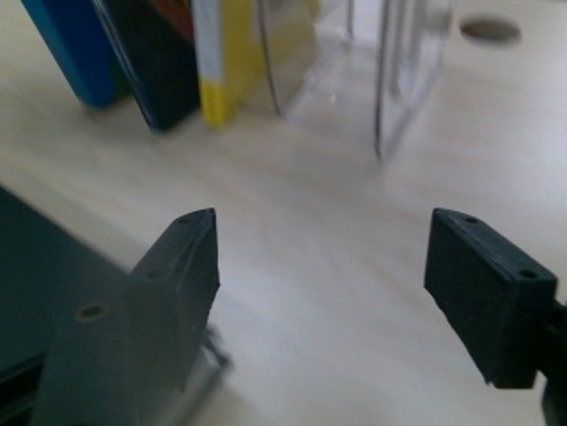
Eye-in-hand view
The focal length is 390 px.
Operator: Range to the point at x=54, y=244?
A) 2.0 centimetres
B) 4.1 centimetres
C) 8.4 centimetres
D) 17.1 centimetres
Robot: D) 17.1 centimetres
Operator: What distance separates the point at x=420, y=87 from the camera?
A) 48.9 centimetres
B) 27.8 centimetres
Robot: B) 27.8 centimetres
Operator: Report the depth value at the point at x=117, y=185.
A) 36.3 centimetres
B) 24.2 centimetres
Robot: B) 24.2 centimetres
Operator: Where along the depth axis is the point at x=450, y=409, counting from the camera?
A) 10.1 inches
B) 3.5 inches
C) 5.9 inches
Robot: C) 5.9 inches
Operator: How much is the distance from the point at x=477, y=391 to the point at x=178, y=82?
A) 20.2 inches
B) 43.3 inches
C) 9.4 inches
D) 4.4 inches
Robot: C) 9.4 inches
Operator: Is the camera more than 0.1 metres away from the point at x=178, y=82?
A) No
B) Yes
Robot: B) Yes
